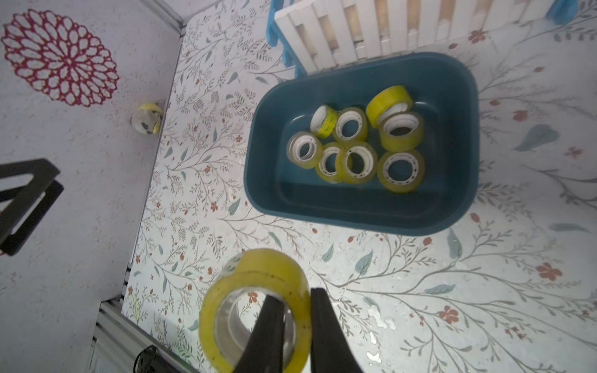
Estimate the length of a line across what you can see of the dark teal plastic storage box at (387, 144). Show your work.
True size ~ 24.7 cm
Edges: (248, 144), (478, 144)
Size in the image = 478 - 248 = 230 px
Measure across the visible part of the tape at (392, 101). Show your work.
True size ~ 2.9 cm
Edges: (380, 92), (392, 113)
Size in the image = sqrt((392 - 380)**2 + (113 - 92)**2) = 24 px
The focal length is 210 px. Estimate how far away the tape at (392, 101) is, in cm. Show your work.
Distance = focal length * true size / size in the image = 210 * 2.9 / 24 = 25.4 cm
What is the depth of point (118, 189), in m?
0.54
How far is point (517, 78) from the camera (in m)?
0.22
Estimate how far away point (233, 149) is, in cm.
40.1
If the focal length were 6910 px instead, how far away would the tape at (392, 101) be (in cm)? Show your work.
Distance = focal length * true size / size in the image = 6910 * 2.9 / 24 = 835.0 cm
